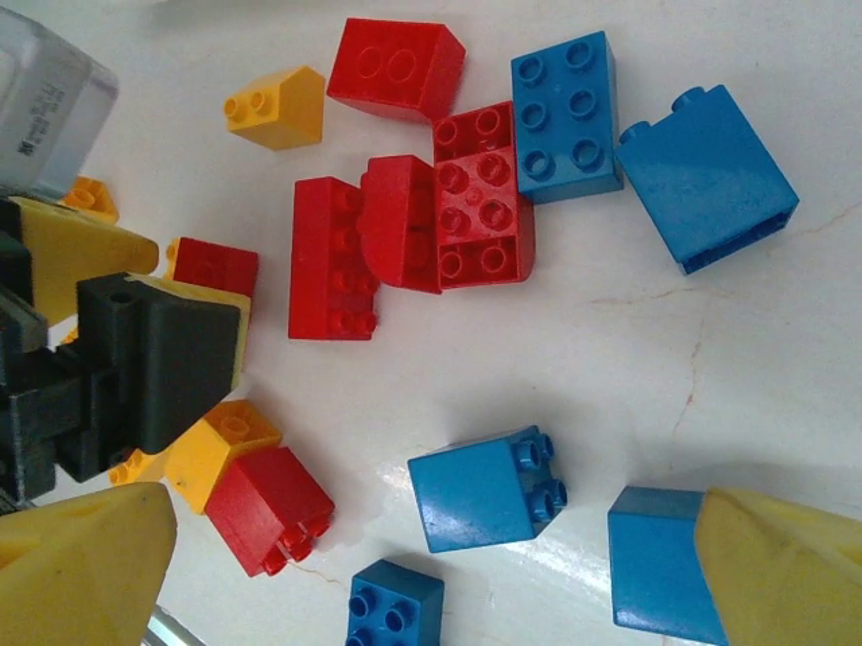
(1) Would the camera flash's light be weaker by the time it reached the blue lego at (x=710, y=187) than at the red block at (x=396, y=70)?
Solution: No.
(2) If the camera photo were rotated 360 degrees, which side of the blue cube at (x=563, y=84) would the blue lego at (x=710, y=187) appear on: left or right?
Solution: Right.
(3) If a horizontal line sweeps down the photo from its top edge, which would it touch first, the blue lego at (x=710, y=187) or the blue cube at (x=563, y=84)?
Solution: The blue cube.
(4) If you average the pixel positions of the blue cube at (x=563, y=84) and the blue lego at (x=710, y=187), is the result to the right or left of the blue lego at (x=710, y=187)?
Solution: Left.
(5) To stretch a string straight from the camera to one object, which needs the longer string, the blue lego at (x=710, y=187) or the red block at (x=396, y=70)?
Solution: The red block.
